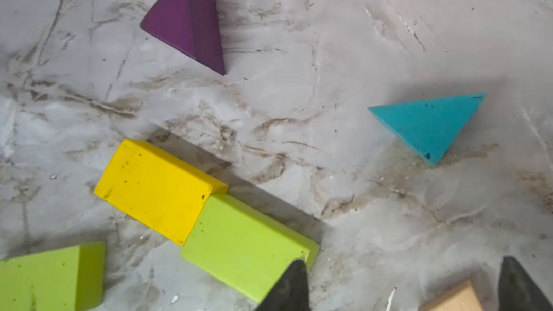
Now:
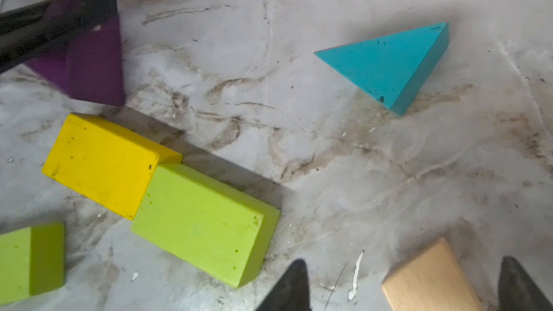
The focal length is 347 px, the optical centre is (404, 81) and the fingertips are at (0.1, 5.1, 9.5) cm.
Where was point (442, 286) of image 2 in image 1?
out of view
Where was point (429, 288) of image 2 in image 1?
out of view
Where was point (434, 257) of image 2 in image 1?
[464, 299]
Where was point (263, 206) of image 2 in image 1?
[306, 241]
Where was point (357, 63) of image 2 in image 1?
[408, 122]
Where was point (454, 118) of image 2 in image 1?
[482, 173]
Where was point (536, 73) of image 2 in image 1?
out of view
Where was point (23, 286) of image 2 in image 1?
[69, 303]
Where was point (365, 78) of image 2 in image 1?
[414, 136]
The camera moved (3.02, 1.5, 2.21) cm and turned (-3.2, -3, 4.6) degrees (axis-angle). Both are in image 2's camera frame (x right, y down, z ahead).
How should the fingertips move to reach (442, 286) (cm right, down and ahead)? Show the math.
Same point in image 1: out of view, so can't triangulate
Estimated depth ≈ 13.3 cm
Right of the camera ≈ 1.4 cm
Down from the camera ≈ 7.4 cm
Offset = (right, down, depth) − fingertips = (1.4, 7.4, 13.3) − (0.1, 5.1, 9.5) = (1.3, 2.3, 3.8) cm
Between the fingers? no
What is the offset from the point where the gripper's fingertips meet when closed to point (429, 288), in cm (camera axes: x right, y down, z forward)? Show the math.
Same point in image 1: out of view, so can't triangulate
Estimated depth ≈ 13.3 cm
Right of the camera ≈ 1.0 cm
Down from the camera ≈ 7.4 cm
Offset = (right, down, depth) − fingertips = (1.0, 7.4, 13.3) − (0.1, 5.1, 9.5) = (0.9, 2.3, 3.8) cm
Between the fingers? no
